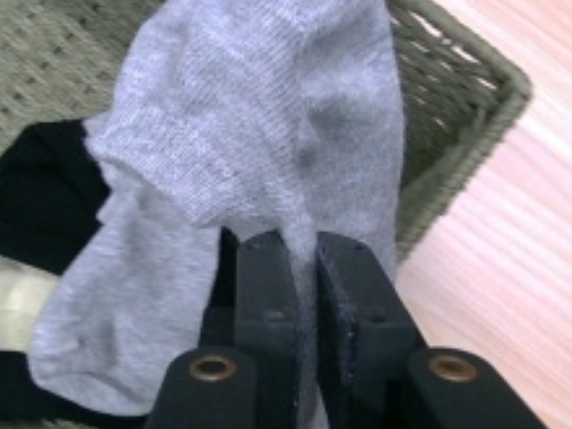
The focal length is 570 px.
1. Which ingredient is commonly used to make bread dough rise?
Yeast.
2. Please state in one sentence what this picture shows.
The picture shows a two-fingered gripper above a woven basket that contains grey and black fabric items.
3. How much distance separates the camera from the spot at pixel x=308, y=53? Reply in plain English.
Maybe 10.0 cm.
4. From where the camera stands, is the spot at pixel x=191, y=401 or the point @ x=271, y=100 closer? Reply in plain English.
The spot at pixel x=191, y=401 is in front.
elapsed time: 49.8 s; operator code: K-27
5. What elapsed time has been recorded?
The recorded elapsed time is 49.8 s.
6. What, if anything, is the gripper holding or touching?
The gripper is holding a piece of light grey knitted fabric that resembles a sock.
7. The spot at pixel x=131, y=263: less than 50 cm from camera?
Yes.
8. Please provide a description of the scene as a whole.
A woven basket rests on a pale surface with a wood-grain appearance. Inside it are light grey knitted fabric, black fabric and a small off-white item. The dark jaws of a gripper extend into view from the bottom of the photo and are closed on some of the grey fabric.
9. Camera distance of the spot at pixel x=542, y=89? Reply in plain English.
Its depth is about 31.4 cm.
